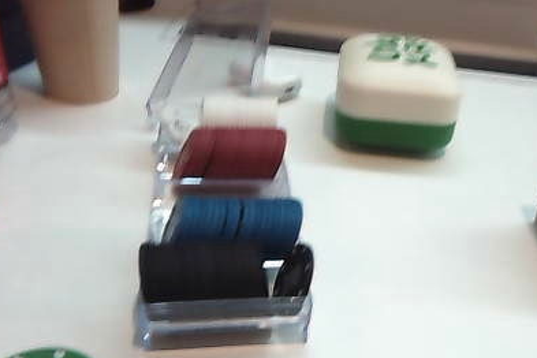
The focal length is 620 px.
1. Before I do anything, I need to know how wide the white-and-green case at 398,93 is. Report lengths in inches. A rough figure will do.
3
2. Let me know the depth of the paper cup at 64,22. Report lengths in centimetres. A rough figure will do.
42
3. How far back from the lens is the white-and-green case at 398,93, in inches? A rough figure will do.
16
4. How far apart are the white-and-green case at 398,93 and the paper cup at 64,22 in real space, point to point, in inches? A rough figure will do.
9
